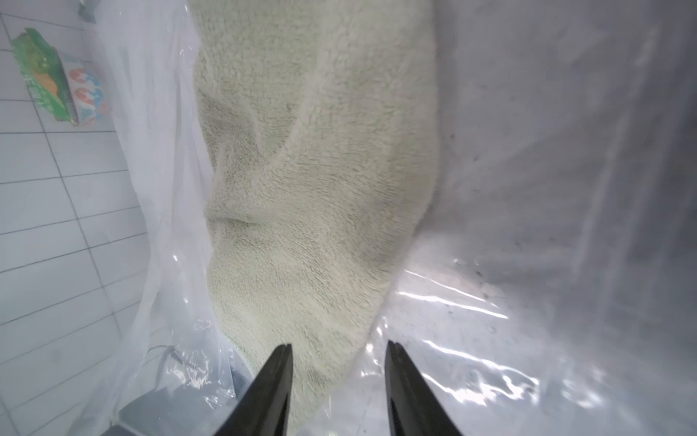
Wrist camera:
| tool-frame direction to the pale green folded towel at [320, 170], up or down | up |
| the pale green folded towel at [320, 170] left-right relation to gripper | left |
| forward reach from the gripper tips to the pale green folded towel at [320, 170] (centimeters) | 5.7 |
